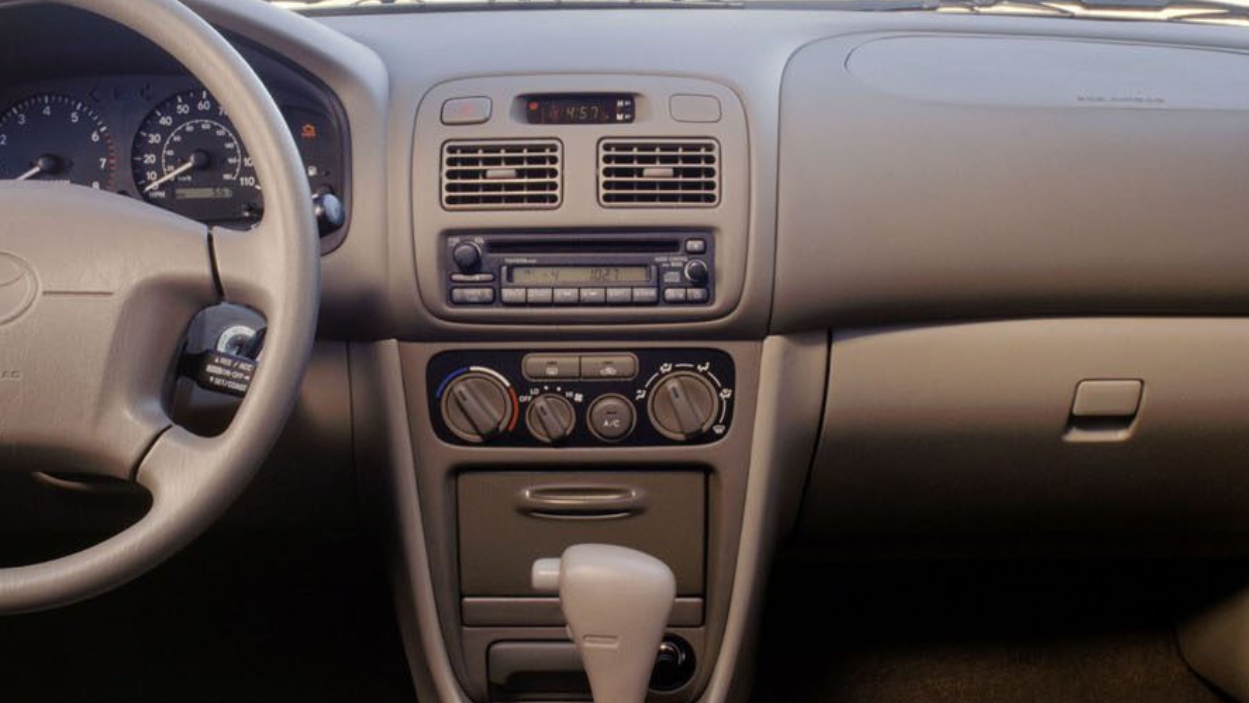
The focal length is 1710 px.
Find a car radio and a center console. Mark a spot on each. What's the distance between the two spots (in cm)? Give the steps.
Car radio: at (580, 266), depth ≈ 120.9 cm
Center console: at (585, 455), depth ≈ 127.3 cm
Difference in the image plane ≈ 13.3 cm
Depth difference = 127.3 - 120.9 = 6.4 cm
Distance = √(difference in the image plane² + depth difference²) = √(13.3² + 6.4²) = 14.8 cm
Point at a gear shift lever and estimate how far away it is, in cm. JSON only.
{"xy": [614, 651], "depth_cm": 114.2}
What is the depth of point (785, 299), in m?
1.220
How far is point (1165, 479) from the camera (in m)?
1.350
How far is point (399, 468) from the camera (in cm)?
129.2
